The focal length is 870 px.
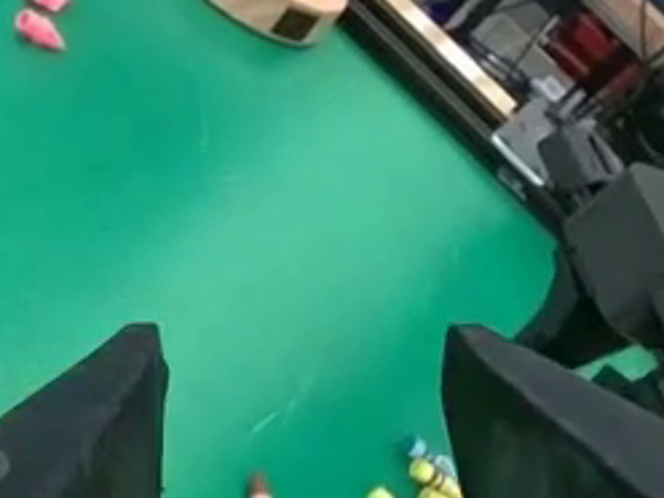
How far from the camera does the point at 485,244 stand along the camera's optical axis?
56.5cm

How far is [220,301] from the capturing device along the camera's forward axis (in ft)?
1.190

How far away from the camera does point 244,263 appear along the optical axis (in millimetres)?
390

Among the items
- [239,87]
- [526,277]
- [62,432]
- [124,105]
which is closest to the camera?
[62,432]

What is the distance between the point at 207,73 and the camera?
0.475 meters

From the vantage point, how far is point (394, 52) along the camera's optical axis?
0.647m

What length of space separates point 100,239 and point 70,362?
6.4 centimetres

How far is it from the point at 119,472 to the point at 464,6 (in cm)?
260.2

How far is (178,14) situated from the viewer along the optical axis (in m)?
0.495

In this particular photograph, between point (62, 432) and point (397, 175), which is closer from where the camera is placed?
point (62, 432)

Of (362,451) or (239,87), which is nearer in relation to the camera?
(362,451)

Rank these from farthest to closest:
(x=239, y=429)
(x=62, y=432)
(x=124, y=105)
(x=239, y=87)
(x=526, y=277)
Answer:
(x=526, y=277)
(x=239, y=87)
(x=124, y=105)
(x=239, y=429)
(x=62, y=432)

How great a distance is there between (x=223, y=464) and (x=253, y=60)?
287 millimetres

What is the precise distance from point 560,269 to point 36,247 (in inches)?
8.02

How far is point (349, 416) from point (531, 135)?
37.9cm

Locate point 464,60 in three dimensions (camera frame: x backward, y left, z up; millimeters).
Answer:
(-748, -109, 160)

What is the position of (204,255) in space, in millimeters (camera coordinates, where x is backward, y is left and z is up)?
(-374, 56, -3)

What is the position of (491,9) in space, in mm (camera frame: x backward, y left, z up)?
(-2597, -458, 706)

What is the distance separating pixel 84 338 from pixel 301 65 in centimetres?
30.8

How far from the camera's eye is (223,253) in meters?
0.384

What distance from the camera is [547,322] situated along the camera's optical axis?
36.4 cm

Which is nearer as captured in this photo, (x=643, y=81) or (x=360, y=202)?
(x=360, y=202)

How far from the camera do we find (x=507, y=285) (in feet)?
1.795
